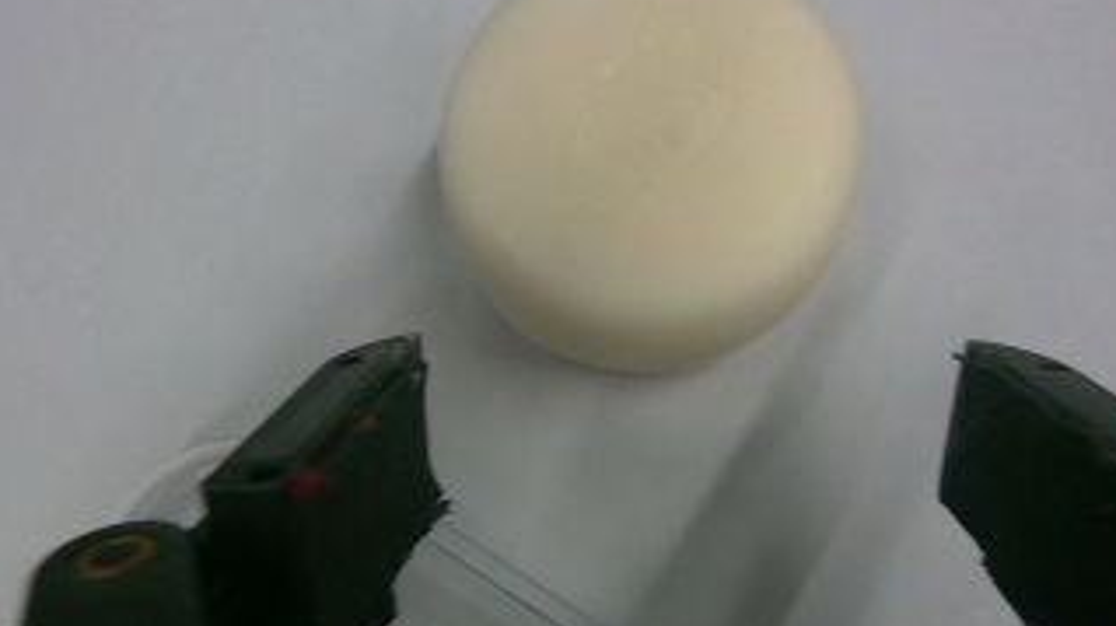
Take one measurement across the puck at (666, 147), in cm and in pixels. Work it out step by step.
Physical span ~ 6.1 cm
Edges: (468, 247), (840, 61)
Span in pixels = sqrt((840 - 468)**2 + (247 - 61)**2) = 416 px
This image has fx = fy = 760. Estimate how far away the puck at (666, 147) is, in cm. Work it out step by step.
Distance = focal length * physical span / span in pixels = 760 * 6.1 / 416 = 11.1 cm
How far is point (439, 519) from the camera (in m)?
0.139
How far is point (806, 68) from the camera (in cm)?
11.0
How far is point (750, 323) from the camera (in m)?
0.113
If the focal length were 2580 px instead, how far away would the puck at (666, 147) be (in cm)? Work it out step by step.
Distance = focal length * physical span / span in pixels = 2580 * 6.1 / 416 = 37.8 cm
